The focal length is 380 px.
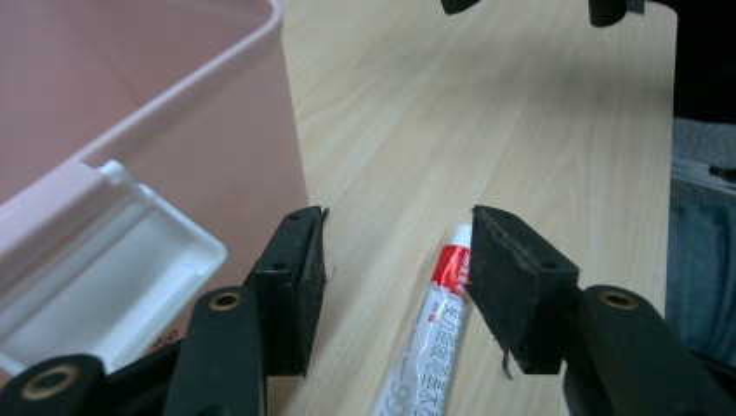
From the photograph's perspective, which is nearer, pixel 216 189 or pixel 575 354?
pixel 575 354

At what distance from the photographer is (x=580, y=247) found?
0.22 metres

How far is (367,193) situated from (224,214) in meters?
0.12

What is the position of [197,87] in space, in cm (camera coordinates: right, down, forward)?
(-4.8, -3.4, 10.5)

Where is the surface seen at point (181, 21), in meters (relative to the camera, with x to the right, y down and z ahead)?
(-0.083, -0.084, 0.167)

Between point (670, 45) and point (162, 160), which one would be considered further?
point (670, 45)

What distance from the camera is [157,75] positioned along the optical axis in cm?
20.7

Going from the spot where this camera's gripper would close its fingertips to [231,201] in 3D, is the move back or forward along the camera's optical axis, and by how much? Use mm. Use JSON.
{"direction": "forward", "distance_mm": 28}

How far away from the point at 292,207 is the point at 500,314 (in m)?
0.13

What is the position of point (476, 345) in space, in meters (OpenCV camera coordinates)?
(0.053, 0.068, 0.185)

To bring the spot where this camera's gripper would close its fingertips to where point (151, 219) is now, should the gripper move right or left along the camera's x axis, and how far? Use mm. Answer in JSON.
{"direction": "left", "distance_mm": 64}

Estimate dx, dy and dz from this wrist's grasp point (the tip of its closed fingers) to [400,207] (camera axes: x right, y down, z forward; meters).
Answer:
(0.011, -0.008, 0.127)

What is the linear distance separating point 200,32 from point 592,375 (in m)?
0.19

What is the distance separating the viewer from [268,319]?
0.233ft

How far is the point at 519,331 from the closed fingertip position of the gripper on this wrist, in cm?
4.7

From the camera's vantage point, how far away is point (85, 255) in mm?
83

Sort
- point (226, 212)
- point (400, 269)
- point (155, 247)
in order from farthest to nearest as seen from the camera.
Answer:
point (400, 269) > point (226, 212) > point (155, 247)

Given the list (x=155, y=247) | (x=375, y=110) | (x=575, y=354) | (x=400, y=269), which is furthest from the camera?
(x=375, y=110)

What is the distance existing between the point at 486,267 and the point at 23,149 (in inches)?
9.96

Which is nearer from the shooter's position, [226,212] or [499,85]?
[226,212]

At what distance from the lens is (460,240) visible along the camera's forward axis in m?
0.20

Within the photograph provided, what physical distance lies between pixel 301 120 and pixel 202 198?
0.593 ft

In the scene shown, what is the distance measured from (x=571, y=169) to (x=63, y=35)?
12.60 inches

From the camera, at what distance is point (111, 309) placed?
84mm

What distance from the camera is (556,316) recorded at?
72 mm

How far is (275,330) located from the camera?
71 millimetres

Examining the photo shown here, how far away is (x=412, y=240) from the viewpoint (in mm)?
225
